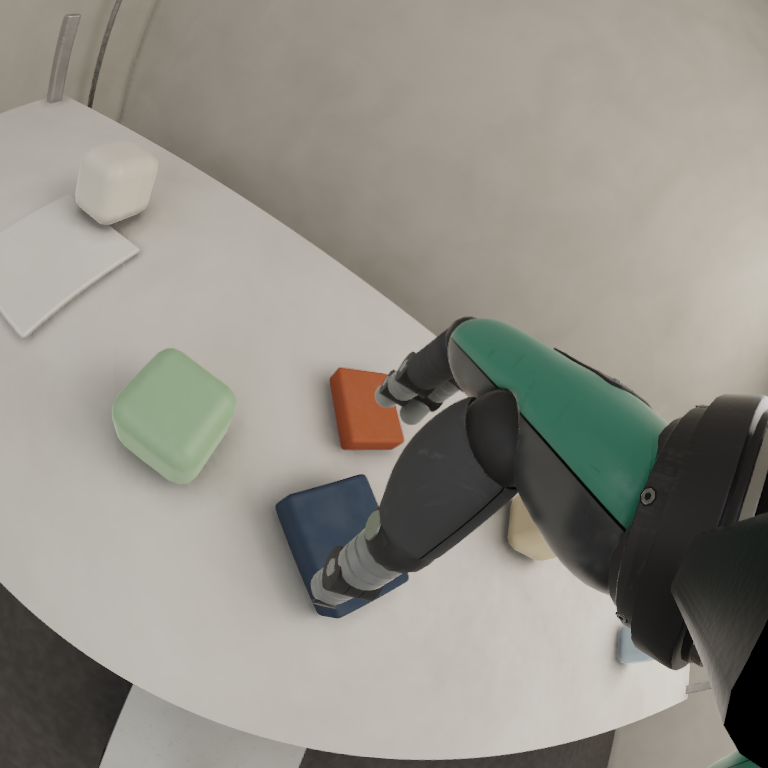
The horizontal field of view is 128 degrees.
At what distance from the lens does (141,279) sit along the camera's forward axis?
448 mm

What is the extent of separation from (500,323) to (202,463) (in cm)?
33.8

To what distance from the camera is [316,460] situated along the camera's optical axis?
48.3 centimetres

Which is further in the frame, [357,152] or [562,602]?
[357,152]

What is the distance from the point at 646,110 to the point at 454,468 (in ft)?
5.810

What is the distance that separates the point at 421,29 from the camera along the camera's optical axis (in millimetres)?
890

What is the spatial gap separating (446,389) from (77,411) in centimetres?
43.5

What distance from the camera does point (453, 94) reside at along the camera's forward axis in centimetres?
108.0

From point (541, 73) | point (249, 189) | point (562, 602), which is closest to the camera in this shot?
point (562, 602)

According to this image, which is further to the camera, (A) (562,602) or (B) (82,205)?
(A) (562,602)

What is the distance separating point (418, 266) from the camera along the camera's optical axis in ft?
5.621

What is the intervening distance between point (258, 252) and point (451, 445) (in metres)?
0.664

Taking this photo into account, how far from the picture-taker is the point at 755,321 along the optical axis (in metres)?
1.144

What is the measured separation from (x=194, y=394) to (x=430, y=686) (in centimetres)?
51.7

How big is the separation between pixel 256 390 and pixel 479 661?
1.890 ft

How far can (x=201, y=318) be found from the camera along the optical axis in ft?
1.593

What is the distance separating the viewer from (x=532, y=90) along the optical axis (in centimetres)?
96.5

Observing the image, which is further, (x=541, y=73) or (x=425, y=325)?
(x=425, y=325)

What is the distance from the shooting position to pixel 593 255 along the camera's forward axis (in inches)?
54.01

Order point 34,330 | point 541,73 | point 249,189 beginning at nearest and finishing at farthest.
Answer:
1. point 34,330
2. point 541,73
3. point 249,189

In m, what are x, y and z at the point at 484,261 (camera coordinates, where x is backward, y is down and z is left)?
(-1.588, -0.609, -0.499)

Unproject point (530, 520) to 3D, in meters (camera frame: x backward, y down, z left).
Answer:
(-0.572, 0.257, -0.275)

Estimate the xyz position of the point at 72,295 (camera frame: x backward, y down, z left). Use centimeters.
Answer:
(-35.2, -13.2, 46.5)
